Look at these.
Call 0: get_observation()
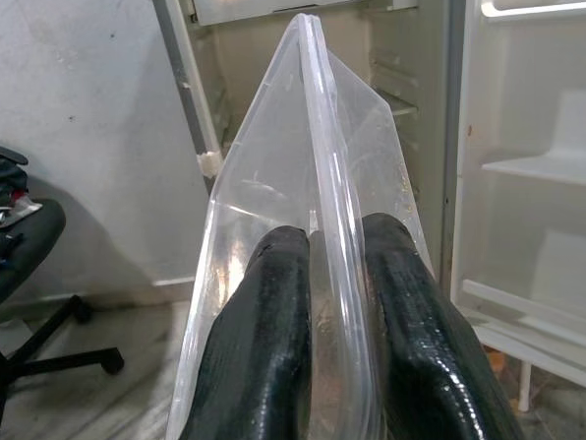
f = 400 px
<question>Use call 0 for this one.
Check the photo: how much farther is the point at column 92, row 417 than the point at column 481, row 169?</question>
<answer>407 mm</answer>
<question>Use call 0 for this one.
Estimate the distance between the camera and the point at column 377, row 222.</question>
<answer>87 mm</answer>
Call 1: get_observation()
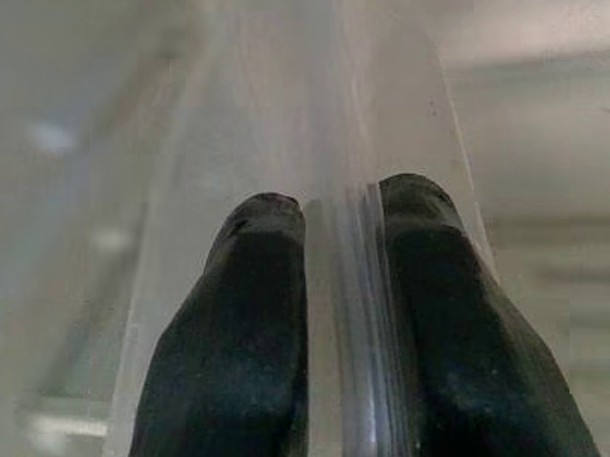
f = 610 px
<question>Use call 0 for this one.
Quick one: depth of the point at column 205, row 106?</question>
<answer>611 mm</answer>
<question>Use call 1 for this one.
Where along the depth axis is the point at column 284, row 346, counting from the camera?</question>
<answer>61 mm</answer>
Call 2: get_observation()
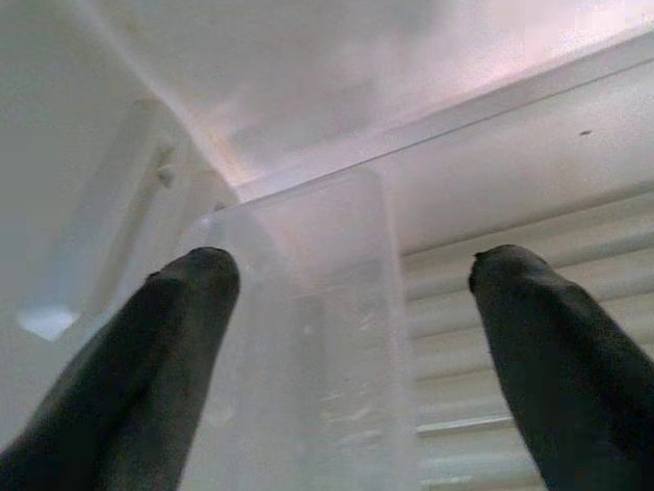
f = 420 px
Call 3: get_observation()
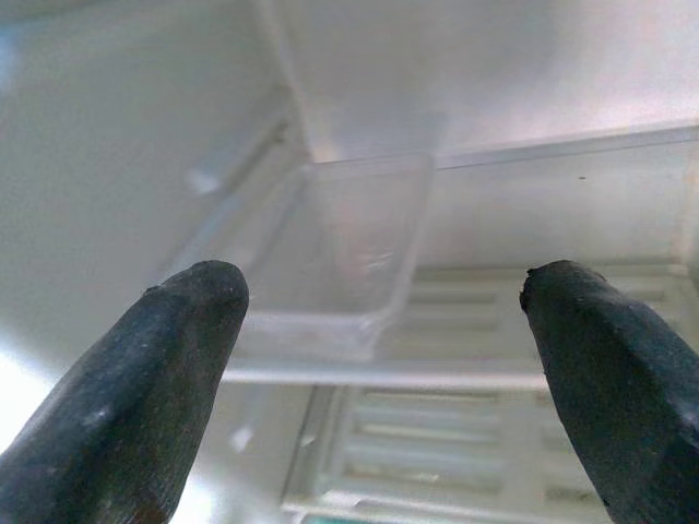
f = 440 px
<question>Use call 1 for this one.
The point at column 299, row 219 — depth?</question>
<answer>79 mm</answer>
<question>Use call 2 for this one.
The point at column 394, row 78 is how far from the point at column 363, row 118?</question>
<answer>31 mm</answer>
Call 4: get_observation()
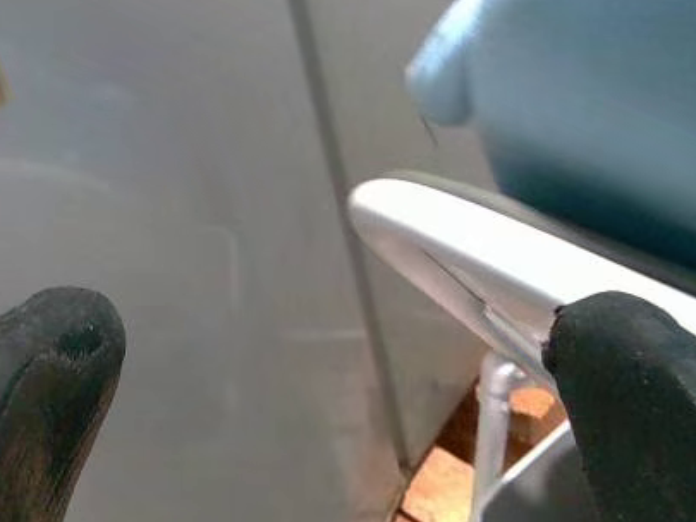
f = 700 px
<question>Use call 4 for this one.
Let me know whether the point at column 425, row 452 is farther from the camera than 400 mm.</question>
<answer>yes</answer>
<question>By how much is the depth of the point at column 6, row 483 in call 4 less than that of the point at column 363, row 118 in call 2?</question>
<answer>194 mm</answer>
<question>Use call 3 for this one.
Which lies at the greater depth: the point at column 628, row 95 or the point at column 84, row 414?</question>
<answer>the point at column 628, row 95</answer>
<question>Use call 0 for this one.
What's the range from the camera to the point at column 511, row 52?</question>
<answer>507 mm</answer>
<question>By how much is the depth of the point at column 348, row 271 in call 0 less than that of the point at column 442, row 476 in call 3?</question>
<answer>241 mm</answer>
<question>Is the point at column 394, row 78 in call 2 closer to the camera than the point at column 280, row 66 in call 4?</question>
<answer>yes</answer>
